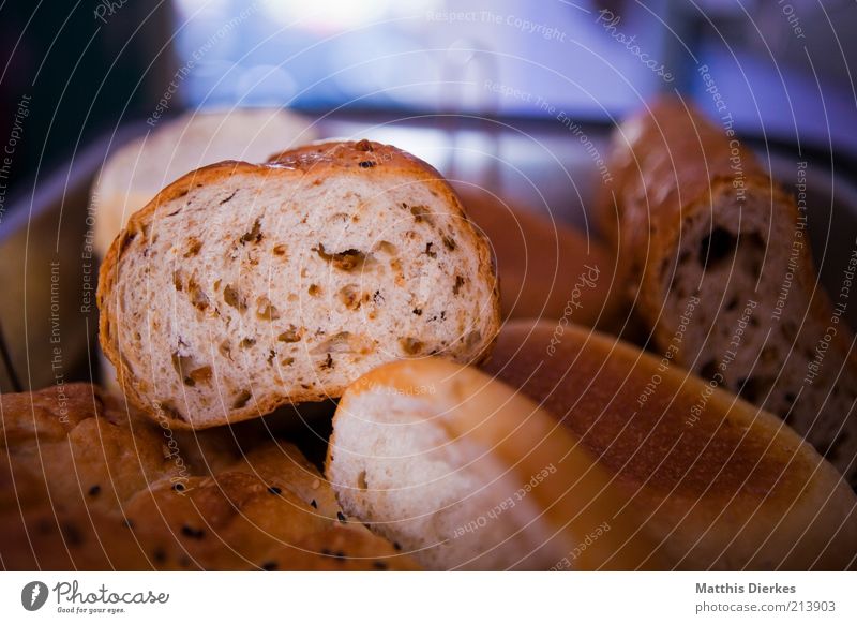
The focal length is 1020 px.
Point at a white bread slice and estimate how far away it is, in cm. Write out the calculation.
Position in the image: (291, 282)
Edges: (102, 324), (484, 240)
Span in pixels = √((484 - 102)² + (324 - 240)²) = 391 px
Real span ≈ 10.5 cm
Depth = focal length × real span / span in pixels = 1020 × 10.5 / 391 = 27.4 cm
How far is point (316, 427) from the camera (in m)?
0.285
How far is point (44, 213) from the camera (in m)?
0.291
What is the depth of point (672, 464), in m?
0.278
